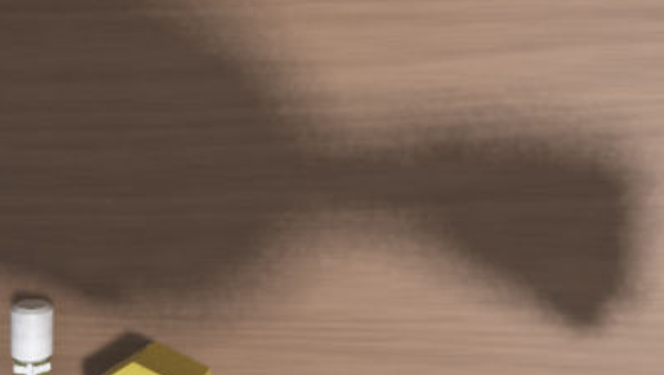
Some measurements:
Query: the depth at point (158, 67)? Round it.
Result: About 0.21 metres.
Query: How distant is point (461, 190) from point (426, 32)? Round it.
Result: About 0.04 metres.
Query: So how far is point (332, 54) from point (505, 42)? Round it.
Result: About 0.04 metres.
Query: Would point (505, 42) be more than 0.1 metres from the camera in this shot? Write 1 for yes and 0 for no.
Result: 1
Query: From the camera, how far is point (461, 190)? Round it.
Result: About 0.20 metres.
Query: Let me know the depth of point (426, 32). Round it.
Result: About 0.19 metres.
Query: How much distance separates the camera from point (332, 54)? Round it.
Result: About 0.20 metres.
